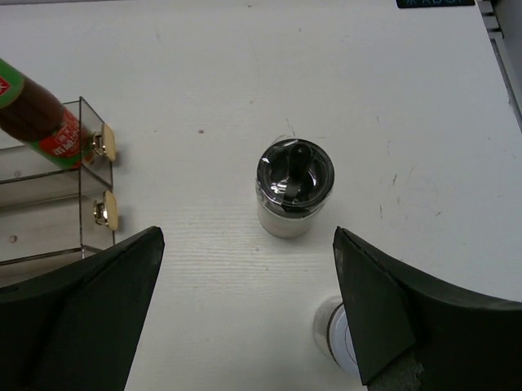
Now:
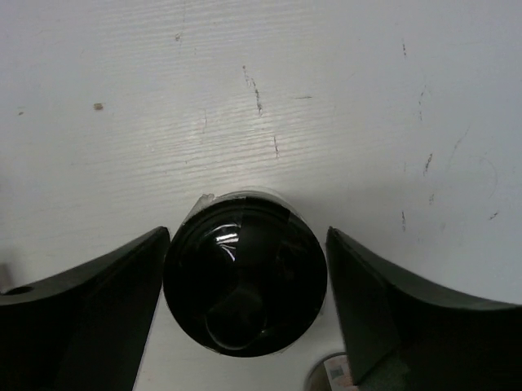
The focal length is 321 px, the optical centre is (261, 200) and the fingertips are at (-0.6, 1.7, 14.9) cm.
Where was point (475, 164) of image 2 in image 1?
[423, 182]
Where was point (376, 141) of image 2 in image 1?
[363, 164]
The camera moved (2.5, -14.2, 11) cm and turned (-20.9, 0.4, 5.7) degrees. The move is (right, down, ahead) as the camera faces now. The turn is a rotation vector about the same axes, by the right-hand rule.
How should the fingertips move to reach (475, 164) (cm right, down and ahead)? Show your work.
Match in image 1: (423, 182)
Lens distortion: small
Corrected for the turn = (423, 182) rotated by (20.9, -0.4, -5.7) degrees = (428, 38)
Shift in y = 38 - 164 = -126 px
Pixels from centre = 38 - 200 = -162 px
Depth = (focal length * move down - pixels from centre * move ahead) / shift = (321 * (-14.2) - (-162) * 11) / (-126) = (-4558.2 - (-1782)) / (-126) = -2776.2 / (-126) = 22.0 cm
Right of the camera: about 14.8 cm
Down from the camera: about -2.5 cm
Offset = (right, down, depth) - fingertips = (14.8, -2.5, 22.0) - (-0.6, 1.7, 14.9) = (15.4, -4.2, 7.1) cm
Between the fingers? no
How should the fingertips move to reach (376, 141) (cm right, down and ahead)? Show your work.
Match in image 1: (363, 164)
Lens distortion: small
Corrected for the turn = (363, 164) rotated by (20.9, -0.4, -5.7) degrees = (362, 23)
Shift in y = 23 - 141 = -118 px
Pixels from centre = 23 - 200 = -177 px
Depth = (focal length * move down - pixels from centre * move ahead) / shift = (321 * (-14.2) - (-177) * 11) / (-118) = (-4558.2 - (-1947)) / (-118) = -2611.2 / (-118) = 22.1 cm
Right of the camera = (x - centre x) * depth / focal length = (376 - 261) * 22.1 / 321 = 7.9 cm
Down from the camera = (y - centre y) * depth / focal length = (141 - 200) * 22.1 / 321 = -4.1 cm
Offset = (right, down, depth) - fingertips = (7.9, -4.1, 22.1) - (-0.6, 1.7, 14.9) = (8.5, -5.8, 7.2) cm
Between the fingers? no
